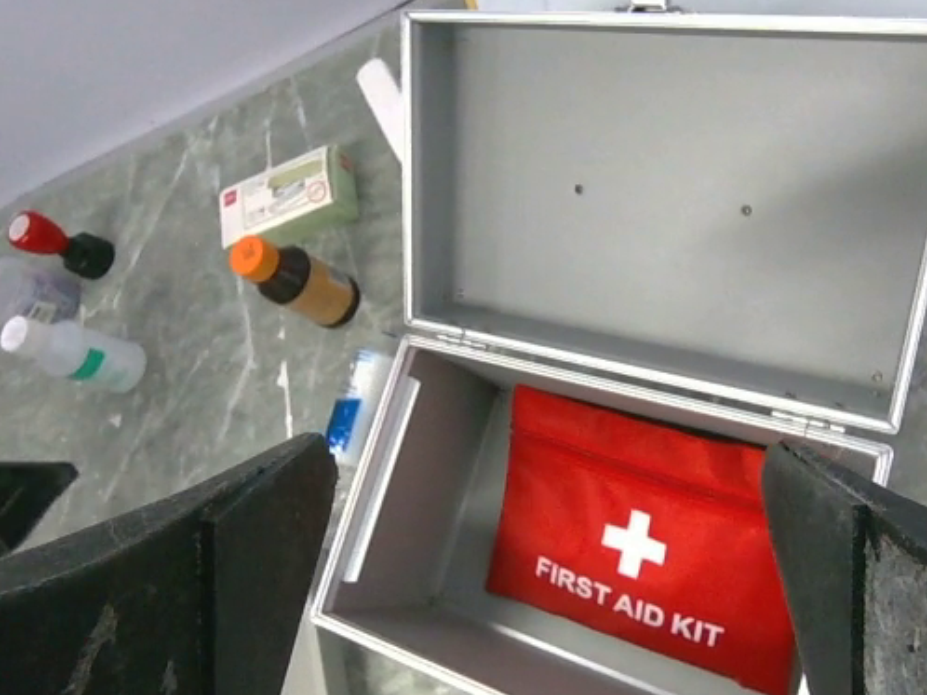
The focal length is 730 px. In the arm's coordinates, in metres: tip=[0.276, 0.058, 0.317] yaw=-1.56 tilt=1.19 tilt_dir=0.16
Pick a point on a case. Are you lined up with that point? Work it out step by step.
Case: pixel (674, 215)
Going straight down, the gripper lands at: (743, 524)
Offset right in the image ≈ -0.013 m
Offset up in the image ≈ 0.142 m
Image right, in the arm's axes = (cos(yaw), sin(yaw)) = (cos(-1.56), sin(-1.56)) = (0.011, -1.000)
Image up, in the arm's axes = (-sin(yaw), cos(yaw)) = (1.000, 0.011)
Move = offset right · image right + offset up · image up = -0.013 · (0.011, -1.000) + 0.142 · (1.000, 0.011) = (0.142, 0.015) m
New position = tip + move = (0.276, 0.058) + (0.142, 0.015) = (0.418, 0.073) m
Distance to move = √(0.142² + 0.015²) = 0.143 m
Lined up (within 0.02 m)? 0.143 ≥ 0.02, so no
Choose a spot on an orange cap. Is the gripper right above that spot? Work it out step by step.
Orange cap: pixel (252, 258)
Going straight down, the gripper lands at: (743, 524)
Offset right in the image ≈ -0.305 m
Offset up in the image ≈ 0.176 m
Image right, in the arm's axes = (cos(yaw), sin(yaw)) = (cos(-1.56), sin(-1.56)) = (0.011, -1.000)
Image up, in the arm's axes = (-sin(yaw), cos(yaw)) = (1.000, 0.011)
Move = offset right · image right + offset up · image up = -0.305 · (0.011, -1.000) + 0.176 · (1.000, 0.011) = (0.173, 0.307) m
New position = tip + move = (0.276, 0.058) + (0.173, 0.307) = (0.449, 0.365) m
Distance to move = √(0.173² + 0.307²) = 0.352 m
Lined up (within 0.02 m)? 0.352 ≥ 0.02, so no
